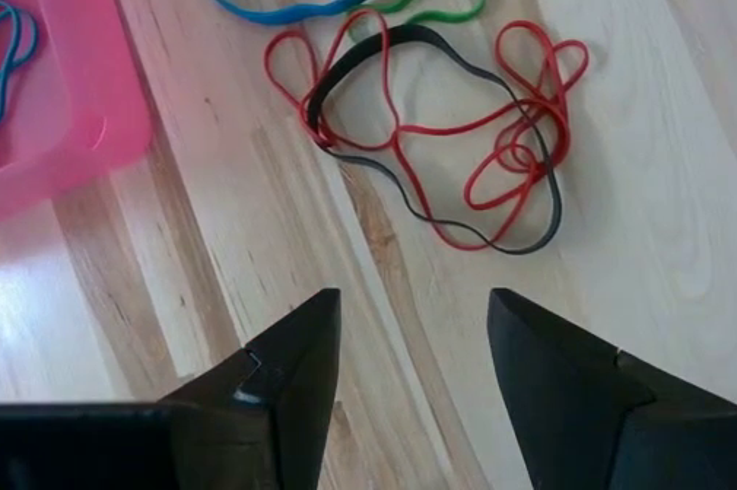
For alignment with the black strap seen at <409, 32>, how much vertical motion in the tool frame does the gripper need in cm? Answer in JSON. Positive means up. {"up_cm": 6.8}
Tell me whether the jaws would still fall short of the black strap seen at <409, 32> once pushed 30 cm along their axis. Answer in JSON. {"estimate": false}
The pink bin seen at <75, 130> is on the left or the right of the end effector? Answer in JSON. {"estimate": "left"}
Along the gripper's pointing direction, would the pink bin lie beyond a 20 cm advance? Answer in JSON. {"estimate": false}
